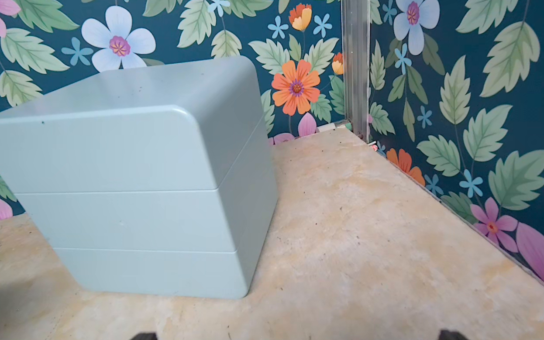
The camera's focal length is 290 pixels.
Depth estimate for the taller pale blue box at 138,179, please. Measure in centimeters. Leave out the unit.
20.4
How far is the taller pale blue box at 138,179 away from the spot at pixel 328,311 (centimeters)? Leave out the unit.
17.3
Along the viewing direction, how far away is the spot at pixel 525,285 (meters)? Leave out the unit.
0.229
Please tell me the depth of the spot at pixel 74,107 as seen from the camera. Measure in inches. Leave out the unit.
7.9
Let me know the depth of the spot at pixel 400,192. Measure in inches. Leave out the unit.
14.0
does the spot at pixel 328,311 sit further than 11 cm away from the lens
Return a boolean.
true
